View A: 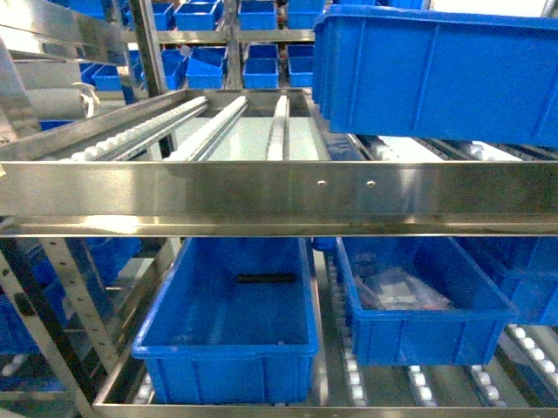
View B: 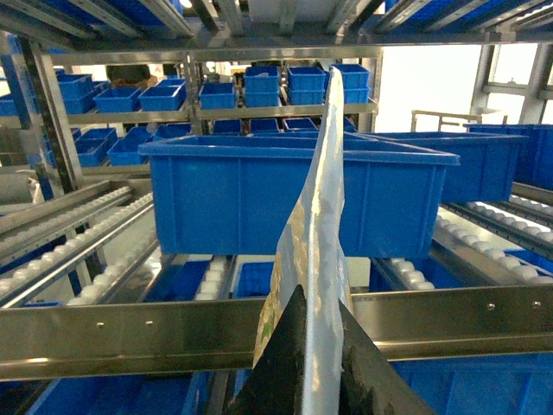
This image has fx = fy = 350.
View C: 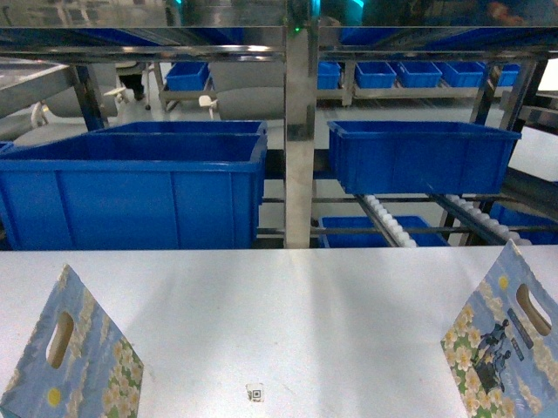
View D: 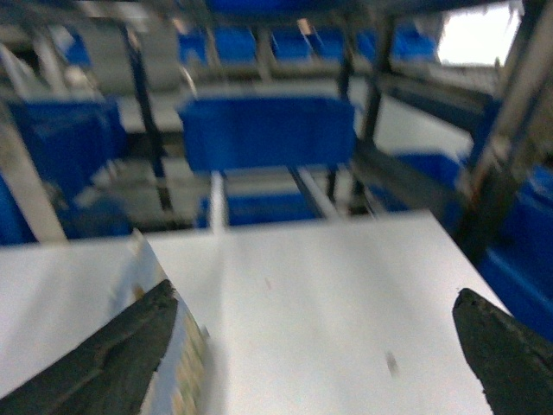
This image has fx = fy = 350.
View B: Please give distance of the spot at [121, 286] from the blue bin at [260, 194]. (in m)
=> 0.252 meters
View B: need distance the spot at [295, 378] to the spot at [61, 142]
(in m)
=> 1.262 meters
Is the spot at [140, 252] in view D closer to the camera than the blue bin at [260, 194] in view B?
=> yes
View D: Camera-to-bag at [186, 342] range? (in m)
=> 0.302 meters
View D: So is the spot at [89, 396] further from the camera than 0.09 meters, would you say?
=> no
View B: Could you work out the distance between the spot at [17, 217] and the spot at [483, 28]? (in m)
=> 1.414 meters
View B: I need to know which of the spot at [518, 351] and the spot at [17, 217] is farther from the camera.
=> the spot at [17, 217]
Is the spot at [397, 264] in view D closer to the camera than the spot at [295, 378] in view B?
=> no
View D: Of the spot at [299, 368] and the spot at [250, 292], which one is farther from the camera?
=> the spot at [250, 292]
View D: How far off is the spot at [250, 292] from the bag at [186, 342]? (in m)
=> 0.127 meters
